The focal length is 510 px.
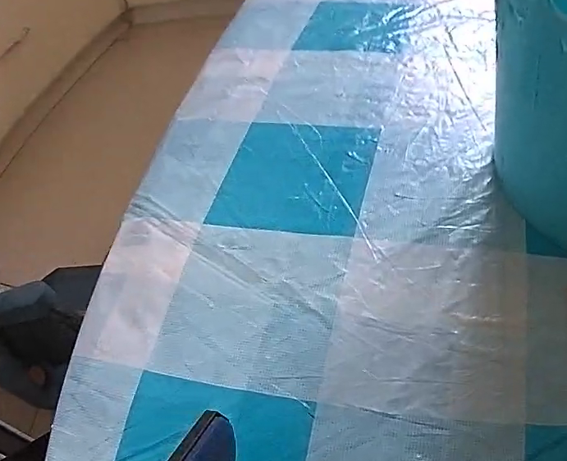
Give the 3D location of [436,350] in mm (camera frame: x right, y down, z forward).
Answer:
(41, 33, 132)

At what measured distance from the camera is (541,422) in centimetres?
11.1

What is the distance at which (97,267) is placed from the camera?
0.783 m

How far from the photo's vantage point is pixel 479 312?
0.136 meters

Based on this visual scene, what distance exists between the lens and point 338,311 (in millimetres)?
147

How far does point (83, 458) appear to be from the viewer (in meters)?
0.133

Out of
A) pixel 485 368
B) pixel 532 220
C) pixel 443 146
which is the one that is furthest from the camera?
pixel 443 146

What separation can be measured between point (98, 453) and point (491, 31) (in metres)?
0.247

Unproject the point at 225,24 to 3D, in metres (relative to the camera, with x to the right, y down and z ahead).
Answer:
(-0.174, -0.522, 1.221)

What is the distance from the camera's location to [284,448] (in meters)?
0.124

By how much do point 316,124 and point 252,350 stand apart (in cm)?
10.0

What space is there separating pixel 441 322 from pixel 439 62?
134 millimetres

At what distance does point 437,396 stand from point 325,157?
0.101m

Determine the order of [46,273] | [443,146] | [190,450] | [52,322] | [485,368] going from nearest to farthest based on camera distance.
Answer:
[190,450], [485,368], [443,146], [52,322], [46,273]

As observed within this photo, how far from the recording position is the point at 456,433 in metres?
0.115

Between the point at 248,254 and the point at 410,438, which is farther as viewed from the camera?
the point at 248,254

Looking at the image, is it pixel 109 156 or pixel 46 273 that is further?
pixel 109 156

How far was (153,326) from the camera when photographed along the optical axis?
158 mm

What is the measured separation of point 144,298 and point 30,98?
44.93 inches

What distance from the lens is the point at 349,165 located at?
185mm

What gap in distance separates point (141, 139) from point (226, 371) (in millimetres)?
919

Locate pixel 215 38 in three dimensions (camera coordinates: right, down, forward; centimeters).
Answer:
(-18.8, -46.5, 118.1)
